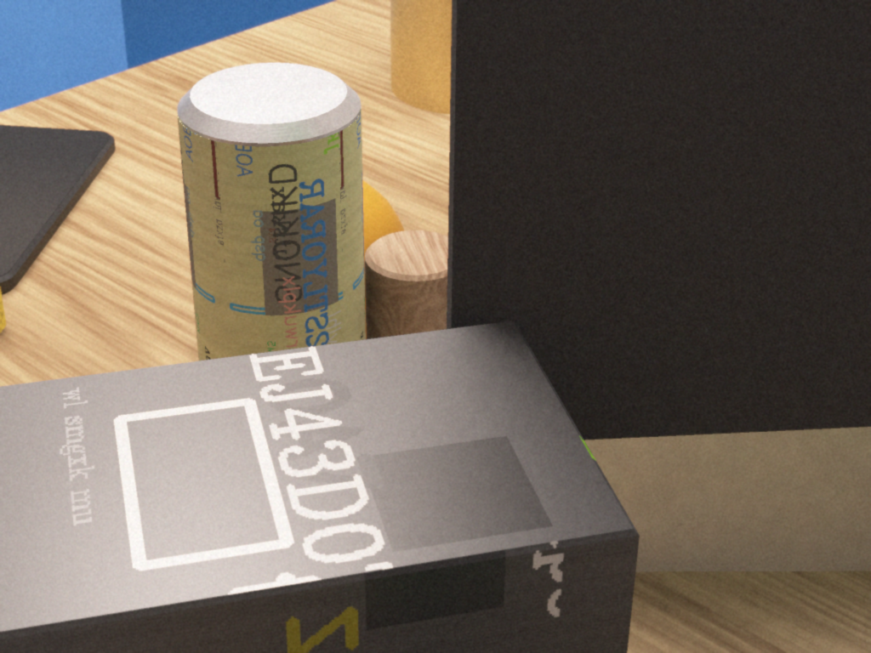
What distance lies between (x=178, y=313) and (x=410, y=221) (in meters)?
0.120

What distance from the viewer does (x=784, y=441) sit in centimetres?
43.0

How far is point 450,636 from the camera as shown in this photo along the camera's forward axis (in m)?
0.220

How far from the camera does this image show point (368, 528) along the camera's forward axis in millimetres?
219

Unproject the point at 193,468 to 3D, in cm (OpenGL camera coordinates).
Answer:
(-3.7, -2.2, -23.1)

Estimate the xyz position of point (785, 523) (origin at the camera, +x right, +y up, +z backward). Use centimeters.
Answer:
(10.5, -5.9, -44.6)

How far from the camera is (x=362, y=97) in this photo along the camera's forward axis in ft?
2.518

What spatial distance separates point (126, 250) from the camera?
2.052ft

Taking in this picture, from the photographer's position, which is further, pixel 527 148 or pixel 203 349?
pixel 203 349

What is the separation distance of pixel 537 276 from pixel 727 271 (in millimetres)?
35

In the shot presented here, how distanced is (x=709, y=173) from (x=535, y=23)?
43mm

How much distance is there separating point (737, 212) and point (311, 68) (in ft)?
0.676

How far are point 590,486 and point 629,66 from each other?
0.241 feet

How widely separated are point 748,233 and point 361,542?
10.0cm

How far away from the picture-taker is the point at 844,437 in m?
0.430

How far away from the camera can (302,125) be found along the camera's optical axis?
412mm

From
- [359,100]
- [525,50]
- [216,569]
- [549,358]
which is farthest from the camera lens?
[359,100]

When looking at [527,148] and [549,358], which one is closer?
[527,148]

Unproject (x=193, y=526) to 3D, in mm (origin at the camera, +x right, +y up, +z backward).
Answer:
(-36, -29, -219)

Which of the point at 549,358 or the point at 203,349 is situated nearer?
the point at 549,358

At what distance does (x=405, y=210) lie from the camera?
0.659m

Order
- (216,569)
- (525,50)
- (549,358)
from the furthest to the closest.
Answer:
1. (549,358)
2. (525,50)
3. (216,569)

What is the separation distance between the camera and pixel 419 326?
46.6cm
